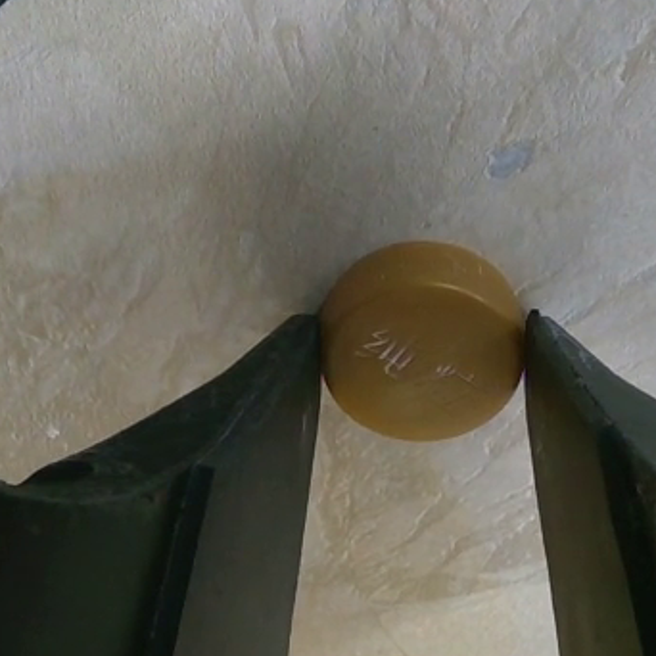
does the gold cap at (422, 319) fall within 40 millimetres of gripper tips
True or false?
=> True
